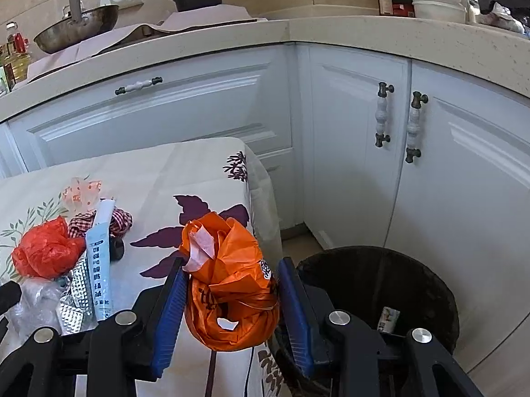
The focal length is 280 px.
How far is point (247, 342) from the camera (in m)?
0.105
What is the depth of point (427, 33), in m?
0.259
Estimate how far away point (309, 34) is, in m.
0.559
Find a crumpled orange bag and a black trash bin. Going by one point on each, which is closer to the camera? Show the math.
Crumpled orange bag: pixel (227, 288), depth ≈ 10.6 cm
Black trash bin: pixel (415, 280), depth ≈ 38.0 cm
Comparison: 10.6 < 38.0
Answer: crumpled orange bag
